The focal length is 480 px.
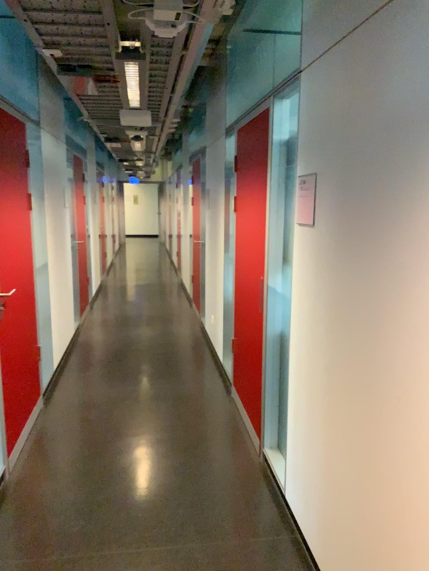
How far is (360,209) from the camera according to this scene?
1.54 m

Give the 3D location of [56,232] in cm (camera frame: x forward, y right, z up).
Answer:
(426, -140, 42)

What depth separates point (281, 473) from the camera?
2.47 meters

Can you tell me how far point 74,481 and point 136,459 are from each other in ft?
1.30

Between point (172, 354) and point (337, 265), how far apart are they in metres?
3.42

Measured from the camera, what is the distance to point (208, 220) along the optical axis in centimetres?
486

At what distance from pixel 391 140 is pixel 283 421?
5.23 feet

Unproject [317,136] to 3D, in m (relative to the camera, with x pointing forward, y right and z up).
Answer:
(1.91, 0.41, 0.57)

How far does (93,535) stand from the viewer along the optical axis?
2283mm

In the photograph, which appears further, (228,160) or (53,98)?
(53,98)

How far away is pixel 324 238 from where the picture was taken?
1.86m

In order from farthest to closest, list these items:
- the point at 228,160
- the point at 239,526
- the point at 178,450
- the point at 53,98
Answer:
the point at 53,98
the point at 228,160
the point at 178,450
the point at 239,526

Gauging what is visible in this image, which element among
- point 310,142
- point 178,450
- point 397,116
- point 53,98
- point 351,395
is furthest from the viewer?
point 53,98

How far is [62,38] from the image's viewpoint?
222cm

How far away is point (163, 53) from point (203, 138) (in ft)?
8.02

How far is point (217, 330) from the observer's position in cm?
458

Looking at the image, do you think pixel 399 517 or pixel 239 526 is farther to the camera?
pixel 239 526

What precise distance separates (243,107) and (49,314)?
2.40 meters

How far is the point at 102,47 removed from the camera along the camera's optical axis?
2287mm

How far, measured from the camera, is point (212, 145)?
4469mm

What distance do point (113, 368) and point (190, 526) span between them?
2359 millimetres

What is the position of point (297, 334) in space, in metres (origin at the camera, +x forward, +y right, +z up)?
(2.20, 0.38, -0.25)
